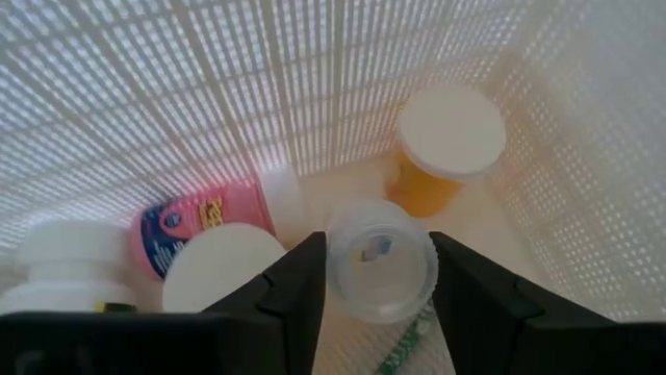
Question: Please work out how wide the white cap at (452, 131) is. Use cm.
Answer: It's about 5.0 centimetres across.

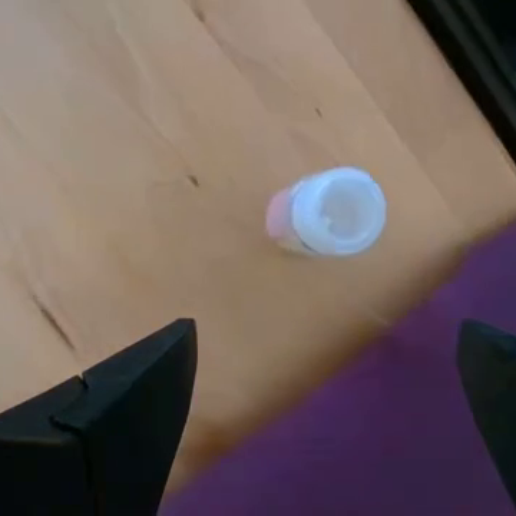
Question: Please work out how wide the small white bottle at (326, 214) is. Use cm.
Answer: It's about 3.1 centimetres across.

